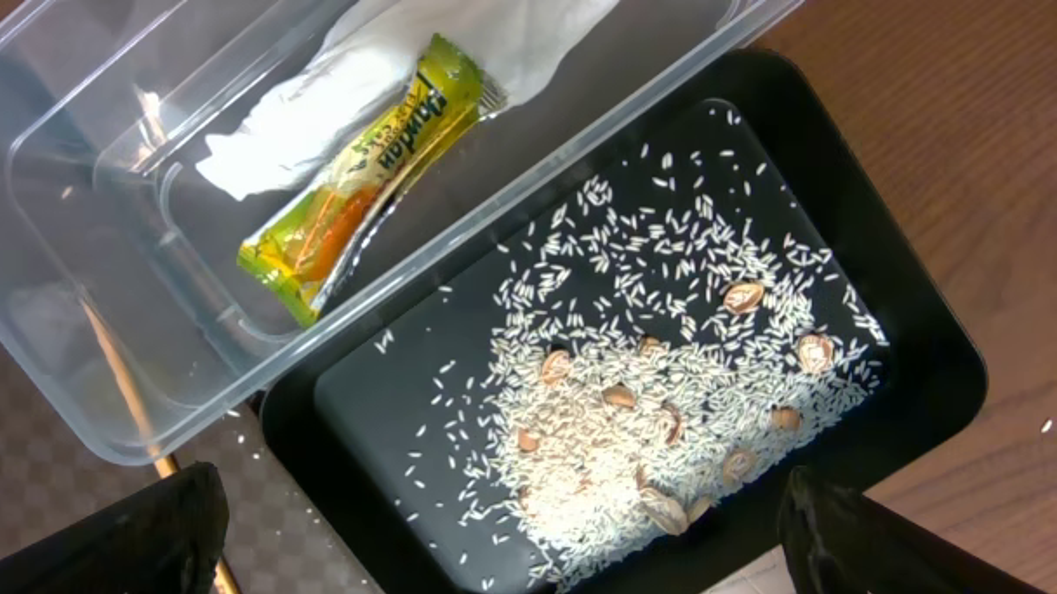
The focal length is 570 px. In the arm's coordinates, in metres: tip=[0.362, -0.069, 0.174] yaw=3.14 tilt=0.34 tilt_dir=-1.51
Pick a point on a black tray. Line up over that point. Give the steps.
Black tray: at (924, 407)
Spot straight below the gripper: (505, 350)
Gap right in the picture ≈ 0.196 m
Gap up in the picture ≈ -0.024 m
Picture right, in the arm's axes = (cos(yaw), sin(yaw)) = (cos(3.14), sin(3.14)) = (-1.000, 0.002)
Picture up, in the arm's axes = (-sin(yaw), cos(yaw)) = (-0.002, -1.000)
Move = gap right × picture right + gap up × picture up = 0.196 × (-1.000, 0.002) + (-0.024) × (-0.002, -1.000) = (-0.196, 0.024) m
Goal = tip + move = (0.362, -0.069) + (-0.196, 0.024) = (0.166, -0.045) m
Distance to move = √((-0.196)² + 0.024²) = 0.197 m
Lined up before the move (within 0.02 m)? 0.197 ≥ 0.02, so no
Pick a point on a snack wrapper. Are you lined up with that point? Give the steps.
Snack wrapper: at (298, 252)
Spot straight below the gripper: (505, 350)
Gap right in the picture ≈ -0.092 m
Gap up in the picture ≈ 0.046 m
Picture right, in the arm's axes = (cos(yaw), sin(yaw)) = (cos(3.14), sin(3.14)) = (-1.000, 0.002)
Picture up, in the arm's axes = (-sin(yaw), cos(yaw)) = (-0.002, -1.000)
Move = gap right × picture right + gap up × picture up = -0.092 × (-1.000, 0.002) + 0.046 × (-0.002, -1.000) = (0.092, -0.046) m
Goal = tip + move = (0.362, -0.069) + (0.092, -0.046) = (0.454, -0.115) m
Distance to move = √(0.092² + (-0.046)²) = 0.103 m
Lined up (within 0.02 m)? 0.103 ≥ 0.02, so no
